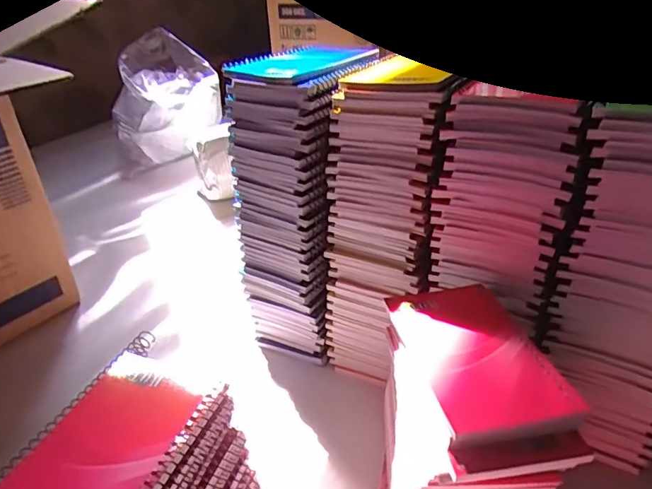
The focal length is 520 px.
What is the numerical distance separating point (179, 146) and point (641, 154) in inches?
33.78

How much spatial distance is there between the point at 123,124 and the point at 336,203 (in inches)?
26.56

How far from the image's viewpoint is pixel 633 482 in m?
0.414

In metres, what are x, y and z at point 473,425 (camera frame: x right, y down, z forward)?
(0.082, 0.100, 0.285)

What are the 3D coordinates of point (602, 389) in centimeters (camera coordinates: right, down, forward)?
(21.4, 11.2, 39.8)

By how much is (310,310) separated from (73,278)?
1.035ft

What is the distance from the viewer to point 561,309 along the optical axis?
38.5 cm

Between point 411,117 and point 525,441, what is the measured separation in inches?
9.16

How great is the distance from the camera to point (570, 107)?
325mm

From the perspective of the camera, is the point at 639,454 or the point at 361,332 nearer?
the point at 639,454

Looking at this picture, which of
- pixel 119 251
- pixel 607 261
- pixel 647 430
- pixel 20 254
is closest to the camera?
pixel 607 261

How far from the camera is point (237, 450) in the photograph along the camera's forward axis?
34.9 cm

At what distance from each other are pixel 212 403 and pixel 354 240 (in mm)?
200

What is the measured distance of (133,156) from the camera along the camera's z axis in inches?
37.86

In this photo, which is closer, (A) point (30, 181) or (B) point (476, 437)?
(B) point (476, 437)

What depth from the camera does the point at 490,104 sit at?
0.350m

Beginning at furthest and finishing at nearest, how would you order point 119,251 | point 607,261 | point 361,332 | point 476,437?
1. point 119,251
2. point 361,332
3. point 607,261
4. point 476,437

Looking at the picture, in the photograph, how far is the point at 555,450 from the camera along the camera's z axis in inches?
11.45

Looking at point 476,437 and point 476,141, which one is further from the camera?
point 476,141

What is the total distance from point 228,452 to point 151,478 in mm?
77

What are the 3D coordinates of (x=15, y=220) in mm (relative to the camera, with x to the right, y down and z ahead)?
(-326, -25, 544)

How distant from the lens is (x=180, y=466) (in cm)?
28.5

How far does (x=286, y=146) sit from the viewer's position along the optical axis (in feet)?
1.431
